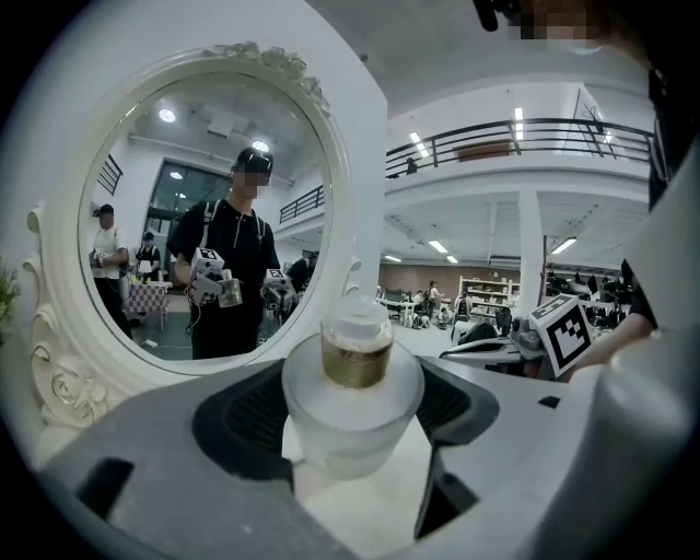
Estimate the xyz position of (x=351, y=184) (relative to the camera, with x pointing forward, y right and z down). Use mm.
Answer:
(367, 5, -229)

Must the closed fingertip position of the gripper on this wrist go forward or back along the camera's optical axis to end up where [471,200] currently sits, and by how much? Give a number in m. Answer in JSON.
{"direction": "forward", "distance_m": 1.820}

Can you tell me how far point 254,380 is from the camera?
0.069m

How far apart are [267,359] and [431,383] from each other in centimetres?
28.4

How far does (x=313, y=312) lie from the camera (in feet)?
1.057

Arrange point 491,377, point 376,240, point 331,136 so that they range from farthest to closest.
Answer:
point 376,240 > point 331,136 > point 491,377

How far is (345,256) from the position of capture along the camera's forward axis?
0.366 meters

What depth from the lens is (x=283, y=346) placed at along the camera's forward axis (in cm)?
28.5

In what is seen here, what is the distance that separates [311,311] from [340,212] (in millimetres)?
227

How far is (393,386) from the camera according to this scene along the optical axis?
0.250ft

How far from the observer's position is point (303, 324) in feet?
1.021

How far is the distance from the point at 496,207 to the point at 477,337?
2.032 metres

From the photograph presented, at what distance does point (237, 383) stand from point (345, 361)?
54mm

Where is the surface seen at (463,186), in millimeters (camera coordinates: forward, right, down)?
(1792, 1529, -1247)

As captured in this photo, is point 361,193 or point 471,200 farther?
point 471,200

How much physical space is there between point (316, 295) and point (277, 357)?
0.142m

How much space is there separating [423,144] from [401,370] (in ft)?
12.168

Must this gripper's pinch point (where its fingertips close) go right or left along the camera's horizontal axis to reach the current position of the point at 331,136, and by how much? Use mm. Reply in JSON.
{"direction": "left", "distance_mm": 48}

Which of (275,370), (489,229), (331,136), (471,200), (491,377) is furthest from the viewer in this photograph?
(489,229)

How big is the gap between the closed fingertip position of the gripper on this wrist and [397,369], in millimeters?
30

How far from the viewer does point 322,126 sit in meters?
0.294

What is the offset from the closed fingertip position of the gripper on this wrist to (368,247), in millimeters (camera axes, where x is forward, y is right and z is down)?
(392, 49, -150)

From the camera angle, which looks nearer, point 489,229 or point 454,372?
point 454,372

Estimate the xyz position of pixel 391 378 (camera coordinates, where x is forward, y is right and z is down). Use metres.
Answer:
(0.081, 0.023, 0.055)

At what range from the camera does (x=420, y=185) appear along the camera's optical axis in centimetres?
222.5

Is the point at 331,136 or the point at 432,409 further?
the point at 331,136

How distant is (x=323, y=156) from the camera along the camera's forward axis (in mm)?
337
